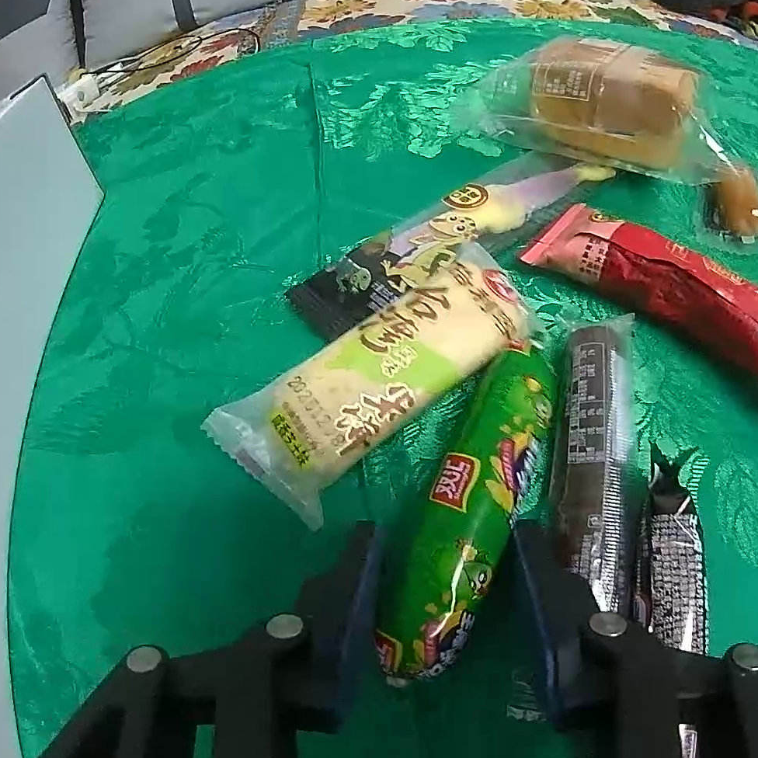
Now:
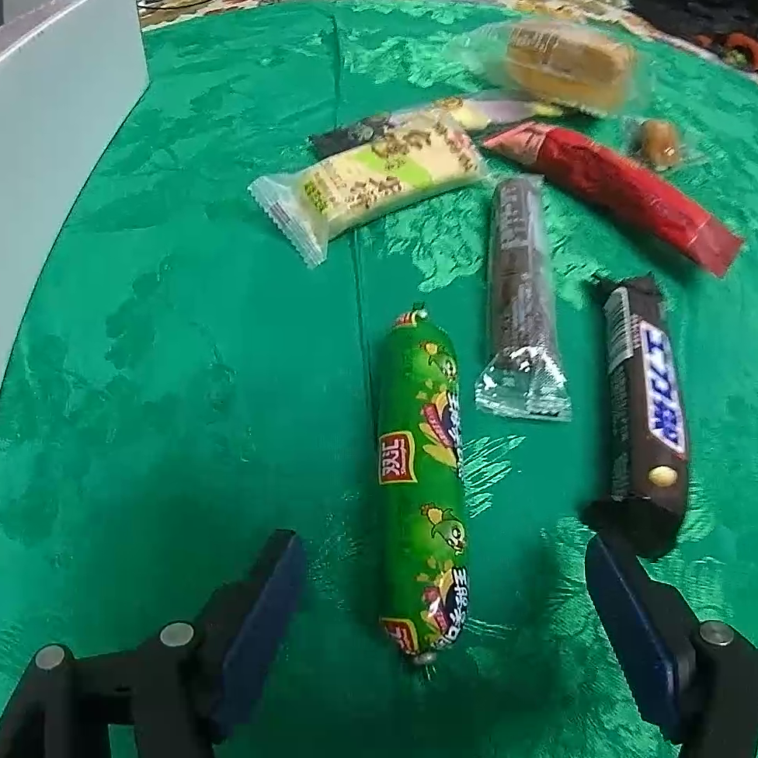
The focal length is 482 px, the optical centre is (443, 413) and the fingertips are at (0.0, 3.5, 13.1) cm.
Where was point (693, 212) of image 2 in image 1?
out of view
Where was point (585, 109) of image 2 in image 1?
[646, 172]
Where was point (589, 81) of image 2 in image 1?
[652, 139]
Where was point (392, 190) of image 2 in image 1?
[400, 409]
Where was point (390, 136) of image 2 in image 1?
[389, 300]
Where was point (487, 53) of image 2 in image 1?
[509, 111]
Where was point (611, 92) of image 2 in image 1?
[675, 142]
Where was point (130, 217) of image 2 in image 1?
[90, 435]
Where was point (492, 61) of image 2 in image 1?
[518, 121]
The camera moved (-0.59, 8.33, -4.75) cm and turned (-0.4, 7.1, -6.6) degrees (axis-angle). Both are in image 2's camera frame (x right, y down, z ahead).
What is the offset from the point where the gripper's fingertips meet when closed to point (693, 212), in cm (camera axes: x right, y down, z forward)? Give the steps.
Match in image 1: out of view, so can't triangulate
Depth ≈ 18.7 cm
Right of the camera ≈ 11.6 cm
Down from the camera ≈ -9.3 cm
Offset = (right, down, depth) - fingertips = (11.6, -9.3, 18.7) - (0.0, 3.5, 13.1) = (11.6, -12.8, 5.6) cm
Between the fingers? no
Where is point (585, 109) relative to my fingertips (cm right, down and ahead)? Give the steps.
Match in image 1: (646, 172)
Lens distortion: too large to triangulate
Depth ≈ 24.3 cm
Right of the camera ≈ 8.7 cm
Down from the camera ≈ -18.7 cm
Offset = (right, down, depth) - fingertips = (8.7, -18.7, 24.3) - (0.0, 3.5, 13.1) = (8.7, -22.2, 11.2) cm
Between the fingers? no
